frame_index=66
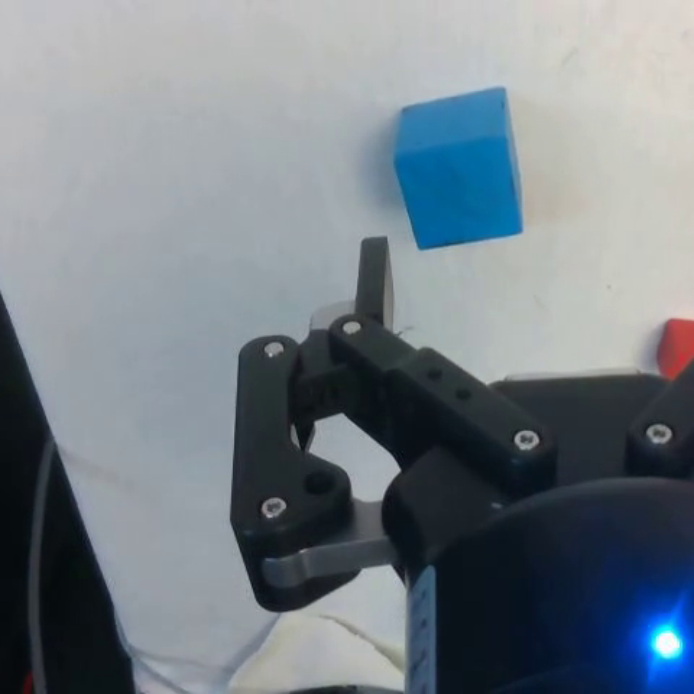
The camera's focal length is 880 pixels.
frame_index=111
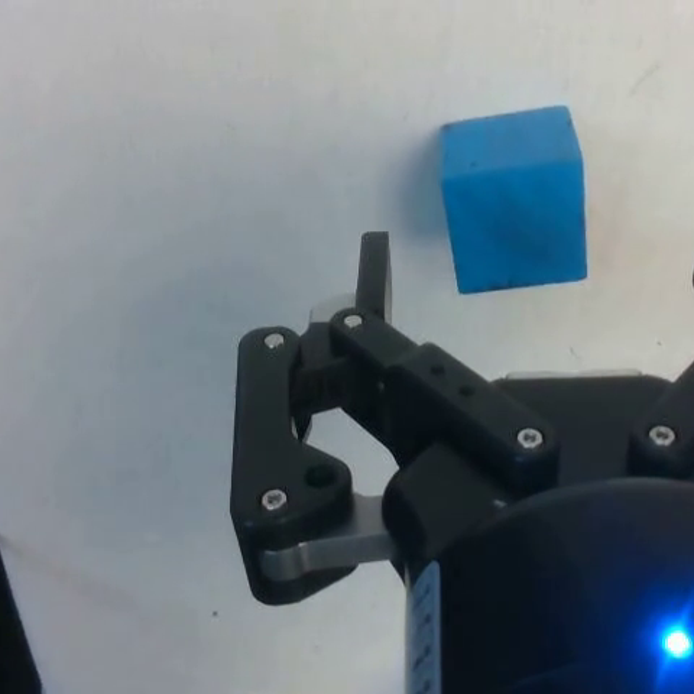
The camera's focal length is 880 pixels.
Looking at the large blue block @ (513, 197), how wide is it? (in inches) 1.9 inches
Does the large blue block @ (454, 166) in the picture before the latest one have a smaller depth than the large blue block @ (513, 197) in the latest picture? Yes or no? no
